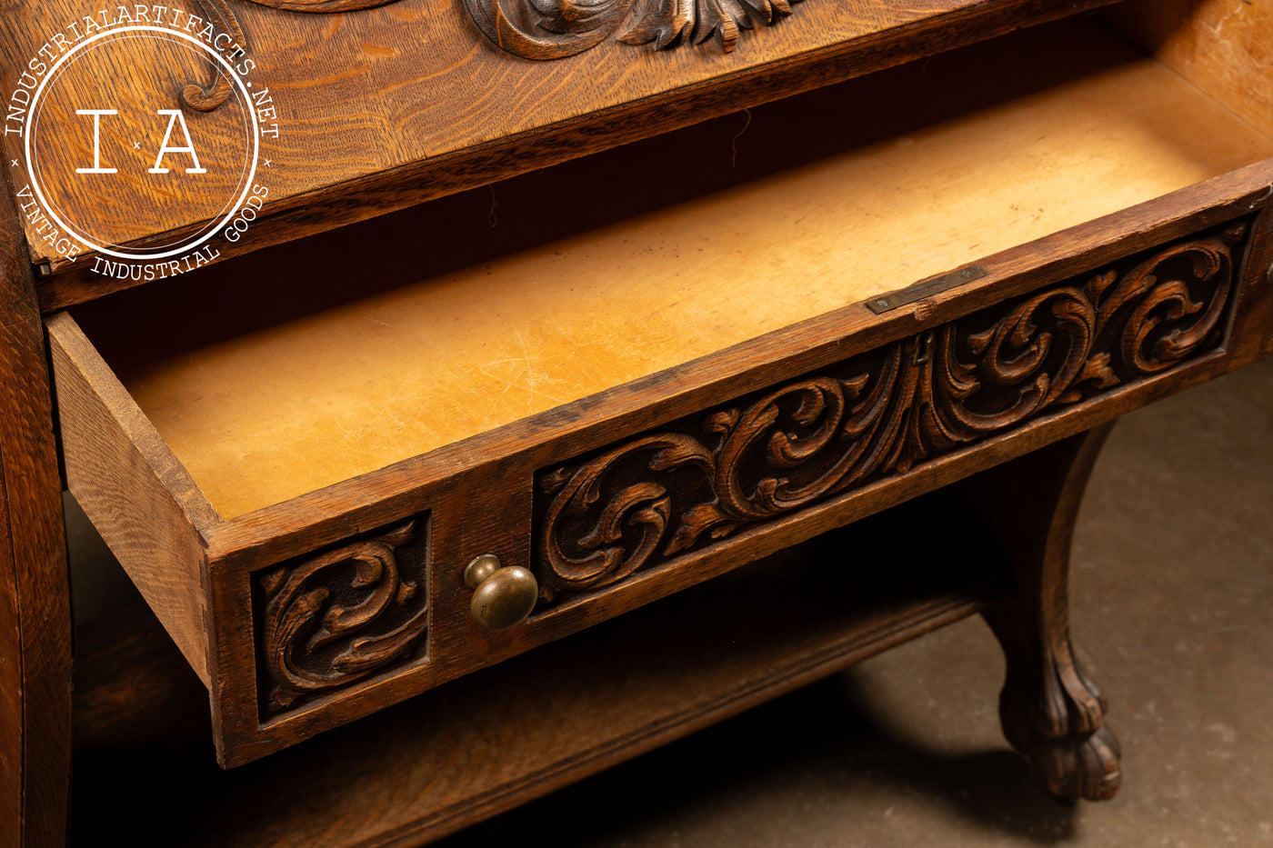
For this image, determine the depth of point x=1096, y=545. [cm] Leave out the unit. 213.2
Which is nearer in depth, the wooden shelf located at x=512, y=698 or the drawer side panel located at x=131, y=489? drawer side panel
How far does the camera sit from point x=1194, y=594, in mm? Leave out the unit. 2070
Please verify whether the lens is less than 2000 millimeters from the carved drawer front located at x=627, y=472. Yes
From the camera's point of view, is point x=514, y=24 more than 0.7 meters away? Yes
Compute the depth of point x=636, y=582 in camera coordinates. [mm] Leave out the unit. 1315
